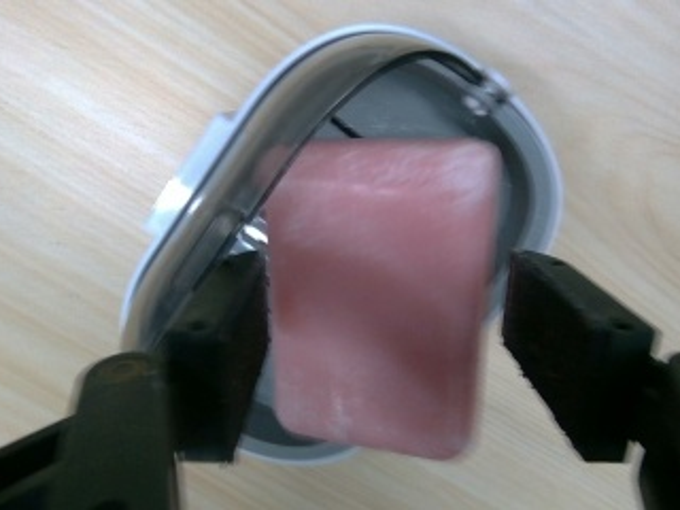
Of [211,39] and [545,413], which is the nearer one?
[211,39]

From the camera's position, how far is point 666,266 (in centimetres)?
17.0

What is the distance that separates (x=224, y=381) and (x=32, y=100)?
0.142m

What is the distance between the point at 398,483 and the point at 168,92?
0.183 metres

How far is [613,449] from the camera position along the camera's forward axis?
0.073 meters

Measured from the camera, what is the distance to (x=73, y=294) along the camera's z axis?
7.04 inches

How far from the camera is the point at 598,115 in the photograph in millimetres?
154

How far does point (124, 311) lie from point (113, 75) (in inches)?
3.34

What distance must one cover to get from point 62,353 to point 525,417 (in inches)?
7.54

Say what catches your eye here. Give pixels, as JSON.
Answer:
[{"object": "clear curved lid", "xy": [249, 173]}]

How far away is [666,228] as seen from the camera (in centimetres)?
16.5

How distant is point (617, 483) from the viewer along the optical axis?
0.200m

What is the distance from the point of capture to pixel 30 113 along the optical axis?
15.9 centimetres

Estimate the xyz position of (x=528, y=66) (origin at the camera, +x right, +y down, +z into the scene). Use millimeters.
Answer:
(62, -62, 150)

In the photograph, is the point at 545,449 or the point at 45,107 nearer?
the point at 45,107

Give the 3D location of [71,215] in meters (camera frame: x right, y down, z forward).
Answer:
(-0.098, -0.014, 0.169)

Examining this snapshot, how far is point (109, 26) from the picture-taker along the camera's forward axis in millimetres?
150

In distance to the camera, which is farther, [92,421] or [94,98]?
[94,98]
